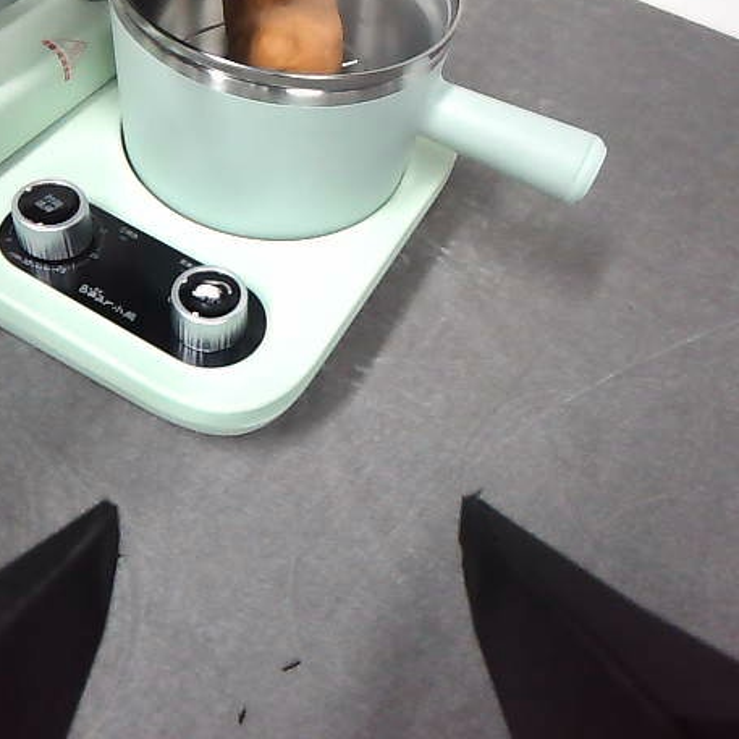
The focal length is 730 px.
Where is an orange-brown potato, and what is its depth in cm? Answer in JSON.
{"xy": [282, 18], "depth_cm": 32.3}
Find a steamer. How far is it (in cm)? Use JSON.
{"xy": [274, 147], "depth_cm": 31.0}
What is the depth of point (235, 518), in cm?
33.4
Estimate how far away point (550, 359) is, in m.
0.406
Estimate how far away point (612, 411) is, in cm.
39.1
